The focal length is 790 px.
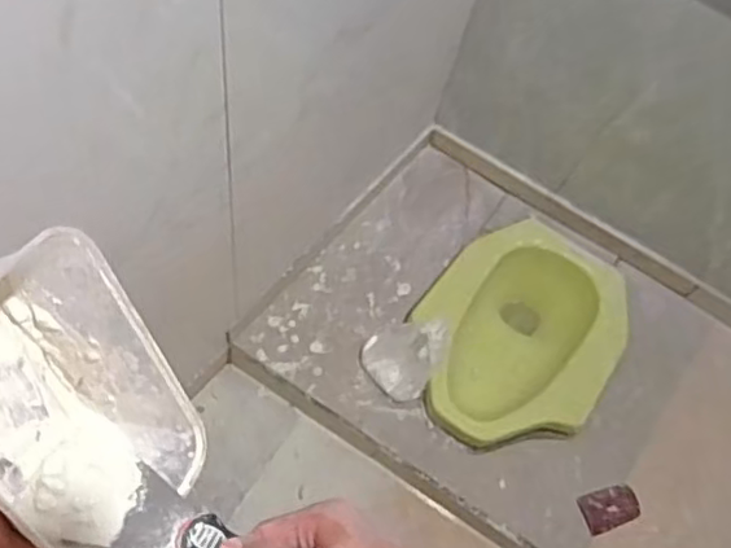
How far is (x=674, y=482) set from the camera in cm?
149.2

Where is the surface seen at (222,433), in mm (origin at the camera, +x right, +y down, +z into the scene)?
(-276, 307, 1463)

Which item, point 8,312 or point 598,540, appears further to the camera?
point 598,540

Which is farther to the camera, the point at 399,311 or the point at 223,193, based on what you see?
the point at 399,311

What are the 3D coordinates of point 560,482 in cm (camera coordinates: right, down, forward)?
(33.8, 37.6, 143.6)

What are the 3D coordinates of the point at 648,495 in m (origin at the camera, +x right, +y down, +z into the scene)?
(0.498, 0.404, 1.470)

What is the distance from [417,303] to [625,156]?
0.43 meters

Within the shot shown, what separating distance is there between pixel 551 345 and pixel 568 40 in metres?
0.53

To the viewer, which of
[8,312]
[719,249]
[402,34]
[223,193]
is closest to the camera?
[8,312]

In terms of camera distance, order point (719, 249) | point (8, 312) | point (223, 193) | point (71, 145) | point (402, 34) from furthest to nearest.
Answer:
point (719, 249)
point (402, 34)
point (223, 193)
point (71, 145)
point (8, 312)

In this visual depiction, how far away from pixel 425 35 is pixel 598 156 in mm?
385

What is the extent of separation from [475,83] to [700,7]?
0.40 metres

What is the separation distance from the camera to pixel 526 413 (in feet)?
4.82

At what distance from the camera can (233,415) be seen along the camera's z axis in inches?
57.82

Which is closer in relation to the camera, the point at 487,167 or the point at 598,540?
the point at 598,540

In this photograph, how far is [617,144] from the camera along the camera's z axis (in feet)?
4.87

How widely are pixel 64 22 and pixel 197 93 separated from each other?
0.788 ft

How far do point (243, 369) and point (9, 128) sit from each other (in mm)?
905

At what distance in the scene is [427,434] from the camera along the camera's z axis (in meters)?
1.43

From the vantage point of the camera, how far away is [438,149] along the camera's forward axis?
66.35 inches

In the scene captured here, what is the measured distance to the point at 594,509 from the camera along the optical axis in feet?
4.66

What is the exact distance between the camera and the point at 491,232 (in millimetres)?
1623

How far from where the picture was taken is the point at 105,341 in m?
0.40
